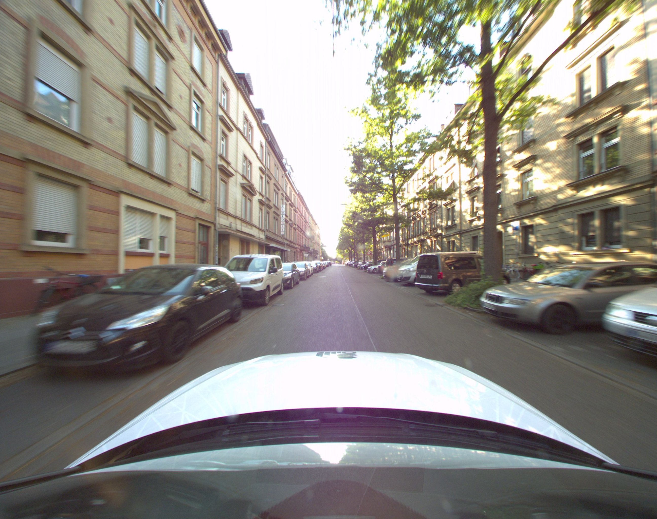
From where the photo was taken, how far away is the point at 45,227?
672cm

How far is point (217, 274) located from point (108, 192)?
640 cm

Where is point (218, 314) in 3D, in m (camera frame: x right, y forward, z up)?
(-2.45, 5.24, -1.20)

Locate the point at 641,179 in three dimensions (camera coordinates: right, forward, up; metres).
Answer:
(12.03, 9.59, 3.05)

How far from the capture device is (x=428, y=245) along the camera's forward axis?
105 feet

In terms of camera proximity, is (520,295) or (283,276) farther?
(283,276)

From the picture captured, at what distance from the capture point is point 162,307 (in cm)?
361

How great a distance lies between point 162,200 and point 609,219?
1998 cm

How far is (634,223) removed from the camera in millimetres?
9820

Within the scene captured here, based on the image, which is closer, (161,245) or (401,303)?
(401,303)

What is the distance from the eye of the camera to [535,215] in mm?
14936

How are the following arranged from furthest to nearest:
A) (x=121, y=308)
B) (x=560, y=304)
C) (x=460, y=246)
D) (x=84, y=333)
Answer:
(x=460, y=246)
(x=560, y=304)
(x=121, y=308)
(x=84, y=333)

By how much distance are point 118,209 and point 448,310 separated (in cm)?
1185

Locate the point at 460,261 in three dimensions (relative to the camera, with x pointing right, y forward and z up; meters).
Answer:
(5.71, 11.02, -0.15)

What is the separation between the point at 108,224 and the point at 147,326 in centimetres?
758

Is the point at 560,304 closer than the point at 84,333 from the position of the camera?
No

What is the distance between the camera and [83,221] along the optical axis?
7.56 meters

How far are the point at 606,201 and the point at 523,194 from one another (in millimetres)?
5419

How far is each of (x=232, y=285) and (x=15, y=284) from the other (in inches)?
207

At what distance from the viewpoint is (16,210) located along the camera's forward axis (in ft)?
19.7

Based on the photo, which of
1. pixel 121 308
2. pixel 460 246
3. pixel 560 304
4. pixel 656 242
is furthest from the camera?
pixel 460 246

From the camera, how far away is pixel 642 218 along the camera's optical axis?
9.58 metres

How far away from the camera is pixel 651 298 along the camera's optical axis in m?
3.60
